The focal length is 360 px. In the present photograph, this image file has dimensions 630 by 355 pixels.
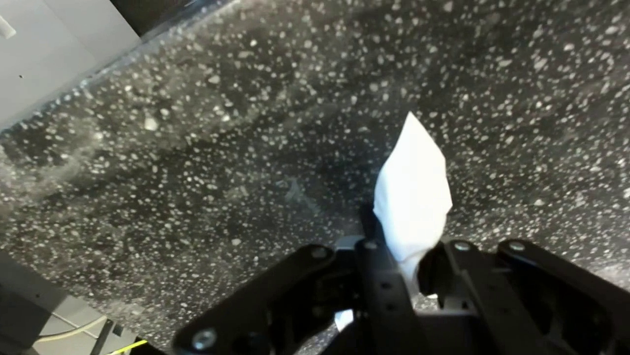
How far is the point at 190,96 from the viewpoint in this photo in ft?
0.421

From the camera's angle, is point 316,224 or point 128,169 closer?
point 128,169

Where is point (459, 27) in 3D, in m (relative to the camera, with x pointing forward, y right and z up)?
(0.115, 0.046, 0.048)

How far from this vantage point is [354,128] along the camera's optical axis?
138mm

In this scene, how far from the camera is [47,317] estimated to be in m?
0.399

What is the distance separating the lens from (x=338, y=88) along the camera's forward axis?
128 millimetres

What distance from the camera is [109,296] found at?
20.7 centimetres

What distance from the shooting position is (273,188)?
15.6 cm

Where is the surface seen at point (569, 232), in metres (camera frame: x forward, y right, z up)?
(0.177, 0.124, -0.026)

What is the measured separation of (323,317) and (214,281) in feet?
0.318

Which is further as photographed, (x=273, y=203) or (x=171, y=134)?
(x=273, y=203)

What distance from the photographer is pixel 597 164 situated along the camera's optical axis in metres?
0.150

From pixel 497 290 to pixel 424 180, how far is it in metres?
0.044

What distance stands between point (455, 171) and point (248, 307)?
0.103 meters

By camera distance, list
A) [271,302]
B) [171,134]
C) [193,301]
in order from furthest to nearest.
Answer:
[193,301], [171,134], [271,302]

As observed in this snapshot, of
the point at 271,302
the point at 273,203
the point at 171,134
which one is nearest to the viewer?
the point at 271,302

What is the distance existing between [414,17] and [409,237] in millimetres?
74

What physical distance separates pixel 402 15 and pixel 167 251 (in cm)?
15.1

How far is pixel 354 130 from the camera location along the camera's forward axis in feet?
0.455

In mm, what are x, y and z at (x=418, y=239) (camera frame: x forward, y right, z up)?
(127, 36, -21)

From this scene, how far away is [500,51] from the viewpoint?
0.392ft

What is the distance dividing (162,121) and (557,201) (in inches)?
6.78

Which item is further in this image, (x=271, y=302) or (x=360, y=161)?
(x=360, y=161)
